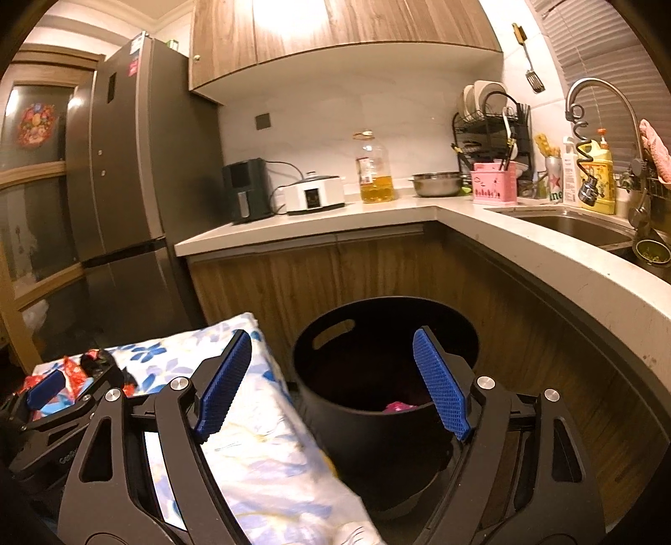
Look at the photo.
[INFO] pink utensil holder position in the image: (495, 184)
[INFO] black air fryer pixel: (245, 188)
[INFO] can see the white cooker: Yes.
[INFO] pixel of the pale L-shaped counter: (377, 214)
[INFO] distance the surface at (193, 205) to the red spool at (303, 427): No red spool in this image.
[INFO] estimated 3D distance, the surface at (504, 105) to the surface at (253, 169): 48.0 in.
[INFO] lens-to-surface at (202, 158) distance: 42.8 in.
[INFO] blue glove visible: No.
